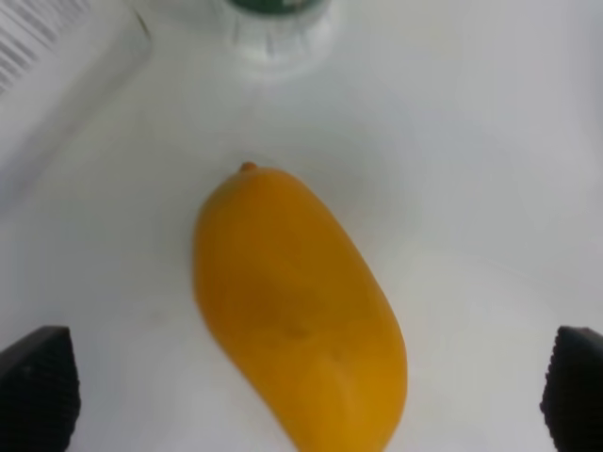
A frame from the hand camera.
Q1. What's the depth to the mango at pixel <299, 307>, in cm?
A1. I'd estimate 19.9 cm.

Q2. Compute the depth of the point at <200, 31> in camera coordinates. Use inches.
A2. Roughly 10.7 in.

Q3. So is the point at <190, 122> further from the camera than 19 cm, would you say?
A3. yes

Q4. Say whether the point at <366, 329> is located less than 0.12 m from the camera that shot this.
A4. no

